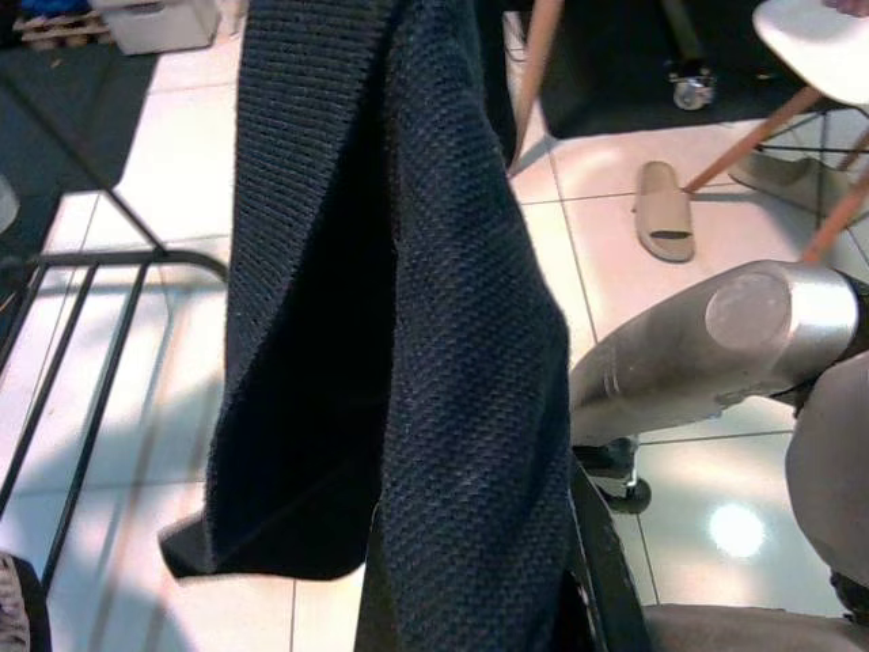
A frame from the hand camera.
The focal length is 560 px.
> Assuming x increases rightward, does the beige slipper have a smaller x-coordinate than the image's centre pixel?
no
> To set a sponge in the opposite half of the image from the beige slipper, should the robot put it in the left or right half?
left
